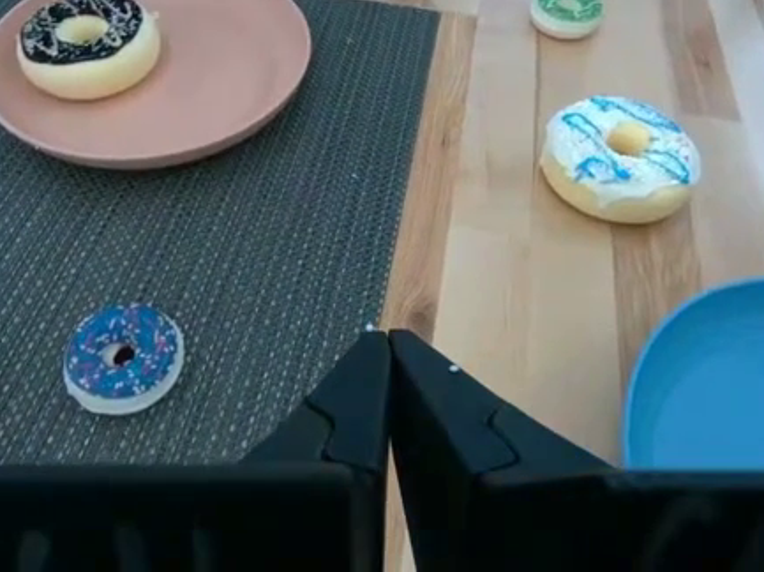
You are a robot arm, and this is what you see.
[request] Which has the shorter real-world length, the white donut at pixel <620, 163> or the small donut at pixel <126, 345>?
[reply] small donut
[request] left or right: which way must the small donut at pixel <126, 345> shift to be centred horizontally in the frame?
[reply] right
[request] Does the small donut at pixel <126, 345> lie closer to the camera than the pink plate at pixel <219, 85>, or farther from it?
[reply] closer
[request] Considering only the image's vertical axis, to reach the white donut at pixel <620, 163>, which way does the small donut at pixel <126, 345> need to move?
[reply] up
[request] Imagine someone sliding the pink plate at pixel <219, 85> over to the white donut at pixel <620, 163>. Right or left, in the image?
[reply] right
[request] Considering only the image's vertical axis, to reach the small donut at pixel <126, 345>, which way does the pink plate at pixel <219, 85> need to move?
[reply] down
